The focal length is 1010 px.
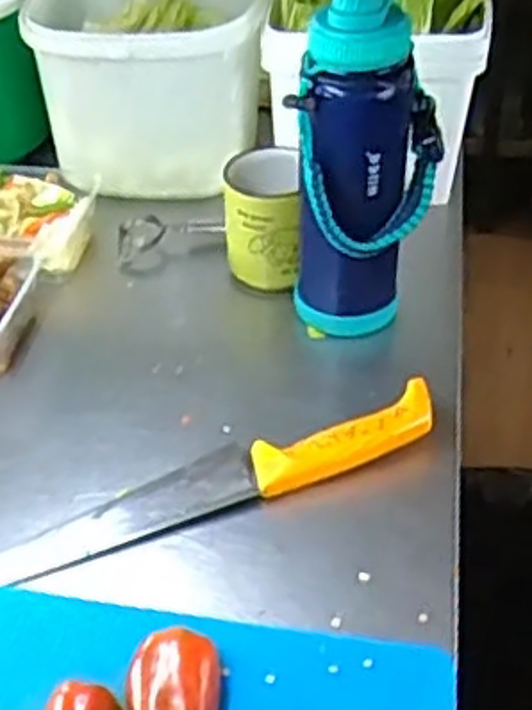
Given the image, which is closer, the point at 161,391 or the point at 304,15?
the point at 161,391

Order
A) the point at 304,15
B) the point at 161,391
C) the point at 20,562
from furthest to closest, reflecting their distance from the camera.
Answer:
the point at 304,15
the point at 161,391
the point at 20,562

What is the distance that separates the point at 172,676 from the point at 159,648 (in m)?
0.020

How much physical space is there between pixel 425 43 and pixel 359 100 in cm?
18.5

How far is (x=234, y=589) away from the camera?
63.1 cm

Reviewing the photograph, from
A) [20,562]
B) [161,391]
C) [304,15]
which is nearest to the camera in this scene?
[20,562]

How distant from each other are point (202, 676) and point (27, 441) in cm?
26.1

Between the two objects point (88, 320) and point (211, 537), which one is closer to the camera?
point (211, 537)

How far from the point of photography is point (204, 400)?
2.494 feet

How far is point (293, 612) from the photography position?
623 millimetres

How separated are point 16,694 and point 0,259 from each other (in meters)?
0.393

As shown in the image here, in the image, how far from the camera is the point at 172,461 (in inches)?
27.92

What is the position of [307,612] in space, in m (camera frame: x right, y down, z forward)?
(0.024, 0.159, 0.624)

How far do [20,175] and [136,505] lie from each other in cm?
37.6

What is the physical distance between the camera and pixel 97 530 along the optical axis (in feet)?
2.193

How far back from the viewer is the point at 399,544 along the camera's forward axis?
66.1cm

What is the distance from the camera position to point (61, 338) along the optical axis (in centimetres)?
83.7

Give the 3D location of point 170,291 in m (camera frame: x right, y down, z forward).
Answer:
(-0.086, -0.056, 0.882)

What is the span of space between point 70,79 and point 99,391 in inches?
11.94

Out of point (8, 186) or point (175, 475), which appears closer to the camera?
point (175, 475)

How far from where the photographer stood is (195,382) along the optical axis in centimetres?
77.8

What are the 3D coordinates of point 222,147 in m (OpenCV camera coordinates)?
(-0.041, -0.186, 0.902)

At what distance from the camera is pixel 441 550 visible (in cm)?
65.3
